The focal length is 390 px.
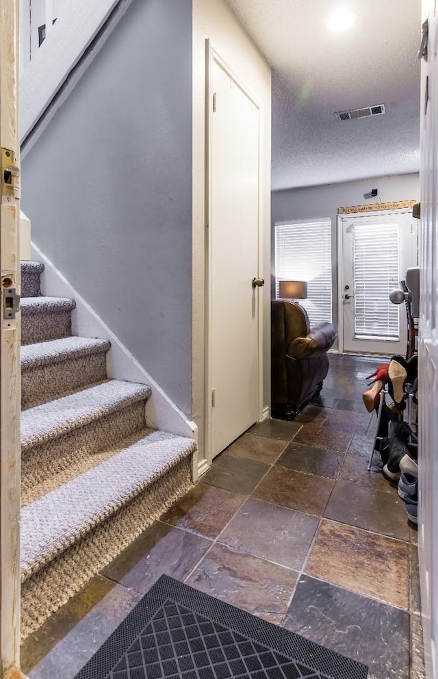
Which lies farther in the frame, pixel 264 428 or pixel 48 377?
pixel 264 428

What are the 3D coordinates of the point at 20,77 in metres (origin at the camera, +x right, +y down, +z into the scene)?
(-1.33, -1.77, 2.65)

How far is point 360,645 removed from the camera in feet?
3.62

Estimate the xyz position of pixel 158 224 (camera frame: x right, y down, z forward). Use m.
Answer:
(-0.31, -0.59, 2.03)

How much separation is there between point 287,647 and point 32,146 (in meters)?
2.85

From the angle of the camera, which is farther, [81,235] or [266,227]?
[266,227]

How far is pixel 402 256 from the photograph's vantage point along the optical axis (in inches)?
227

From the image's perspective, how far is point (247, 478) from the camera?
6.73ft

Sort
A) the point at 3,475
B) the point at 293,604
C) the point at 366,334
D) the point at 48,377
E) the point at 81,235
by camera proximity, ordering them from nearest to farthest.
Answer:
the point at 3,475 → the point at 293,604 → the point at 48,377 → the point at 81,235 → the point at 366,334

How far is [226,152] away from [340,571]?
83.1 inches

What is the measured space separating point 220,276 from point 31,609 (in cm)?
167

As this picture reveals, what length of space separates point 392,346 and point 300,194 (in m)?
2.87

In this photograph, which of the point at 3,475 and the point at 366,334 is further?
the point at 366,334

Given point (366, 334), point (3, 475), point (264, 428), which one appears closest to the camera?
point (3, 475)

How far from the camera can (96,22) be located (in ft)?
7.07

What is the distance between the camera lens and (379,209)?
589cm

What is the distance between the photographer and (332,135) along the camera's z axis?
14.5 ft

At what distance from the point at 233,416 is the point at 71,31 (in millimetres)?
2451

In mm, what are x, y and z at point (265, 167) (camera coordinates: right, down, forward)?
(334, -1243, 2850)

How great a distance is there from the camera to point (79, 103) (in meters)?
2.28

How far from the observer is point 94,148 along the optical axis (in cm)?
223

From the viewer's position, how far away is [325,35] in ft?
8.64

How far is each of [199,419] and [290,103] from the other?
3.10 m
